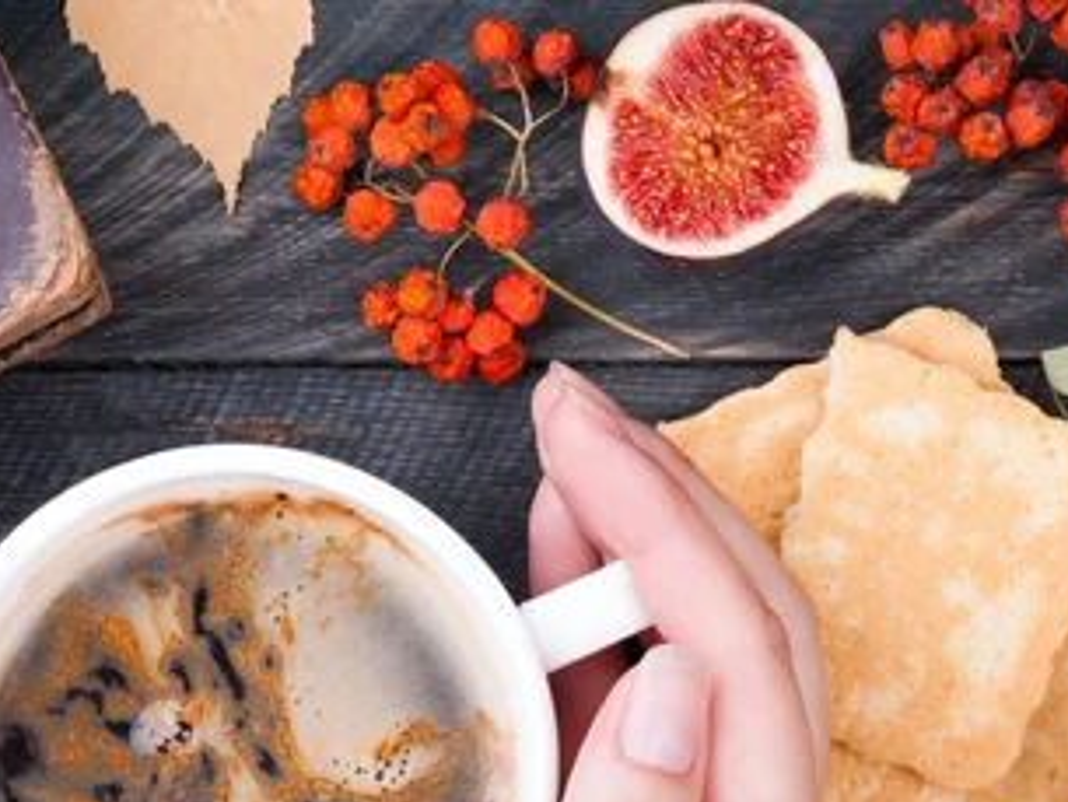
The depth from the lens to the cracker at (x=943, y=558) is 50.6 centimeters.
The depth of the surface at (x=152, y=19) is 50.8 centimeters.
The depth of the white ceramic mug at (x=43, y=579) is 45.9 centimeters.
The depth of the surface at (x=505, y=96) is 52.1 centimeters.
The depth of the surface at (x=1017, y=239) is 52.2 centimeters.
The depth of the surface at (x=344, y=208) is 52.0 centimeters.
